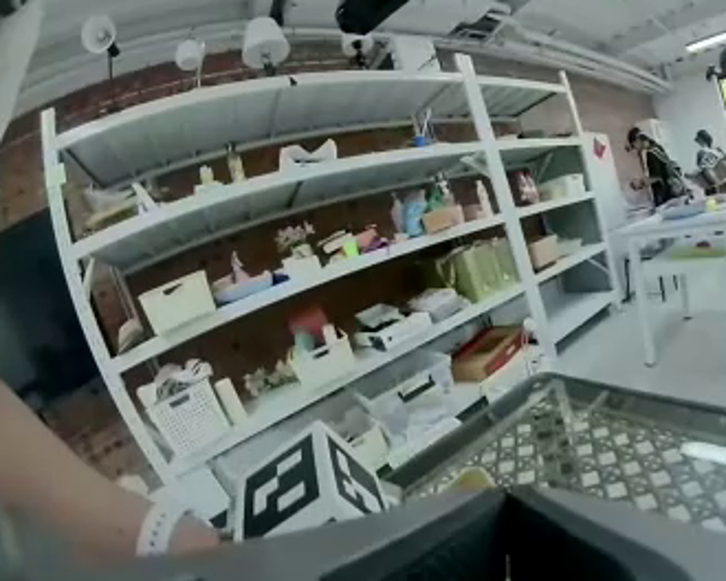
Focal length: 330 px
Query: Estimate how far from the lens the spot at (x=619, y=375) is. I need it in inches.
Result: Approximately 54.5 inches.
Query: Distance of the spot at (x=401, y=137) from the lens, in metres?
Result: It's about 2.284 metres away.
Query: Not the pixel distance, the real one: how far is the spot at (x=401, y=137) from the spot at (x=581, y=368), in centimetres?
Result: Approximately 198.0 centimetres.
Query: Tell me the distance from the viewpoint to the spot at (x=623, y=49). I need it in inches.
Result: 107.5 inches from the camera.
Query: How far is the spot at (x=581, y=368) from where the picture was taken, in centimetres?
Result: It's 163.8 centimetres away.
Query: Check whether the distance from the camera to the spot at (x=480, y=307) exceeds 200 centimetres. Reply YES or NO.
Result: NO.
